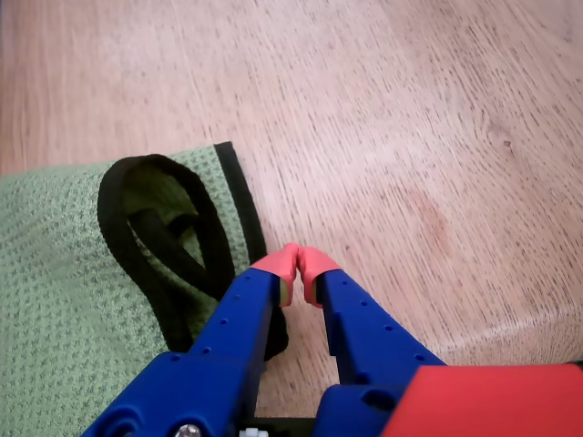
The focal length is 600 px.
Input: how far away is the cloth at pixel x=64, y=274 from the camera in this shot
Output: 216 millimeters.
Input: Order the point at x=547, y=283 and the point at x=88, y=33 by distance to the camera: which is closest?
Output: The point at x=547, y=283.
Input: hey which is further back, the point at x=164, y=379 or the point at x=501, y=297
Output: The point at x=501, y=297.
